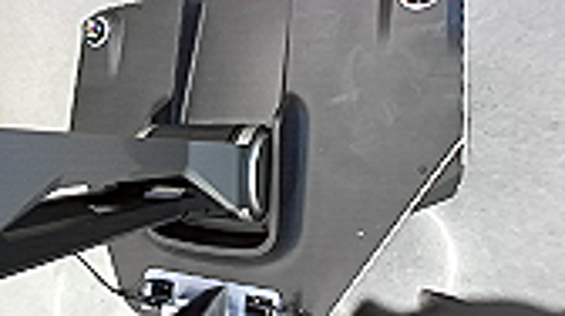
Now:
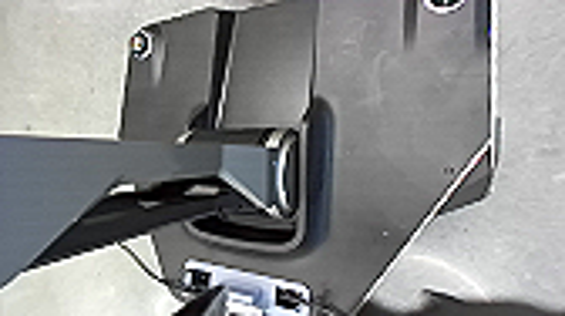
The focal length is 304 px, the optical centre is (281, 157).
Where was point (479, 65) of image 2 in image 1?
[451, 64]
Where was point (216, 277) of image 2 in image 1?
[179, 287]
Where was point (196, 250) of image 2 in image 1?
[158, 258]
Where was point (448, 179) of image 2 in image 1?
[422, 179]
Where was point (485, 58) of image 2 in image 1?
[457, 59]
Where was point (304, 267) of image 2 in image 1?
[277, 272]
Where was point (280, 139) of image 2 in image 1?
[251, 136]
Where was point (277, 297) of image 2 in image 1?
[246, 305]
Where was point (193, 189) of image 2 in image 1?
[155, 191]
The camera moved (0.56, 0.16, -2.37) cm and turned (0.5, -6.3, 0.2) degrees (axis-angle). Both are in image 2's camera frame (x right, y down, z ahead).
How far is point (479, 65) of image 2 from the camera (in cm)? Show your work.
Same point in image 1: (451, 64)
Lens distortion: small
With the camera's turn undone = (451, 64) rotated by (-0.5, 6.3, -0.2) degrees = (497, 60)
Shift in x = 497 − 479 = 18 px
Pixels from centre = 497 − 281 = 216 px
Depth = (focal length × move right − pixels from centre × move ahead) ÷ shift = (304 × 0.56 − 216 × (-2.37)) ÷ 18 = (170.24 − (-511.92)) ÷ 18 = 682.16 ÷ 18 = 37.9 cm
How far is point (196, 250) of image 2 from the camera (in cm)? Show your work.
Same point in image 1: (158, 258)
Lens distortion: small
With the camera's turn undone = (158, 258) rotated by (-0.5, 6.3, -0.2) degrees = (195, 258)
Shift in y = 258 − 250 = 8 px, too small to triangulate
Estimated depth ≈ 51.4 cm
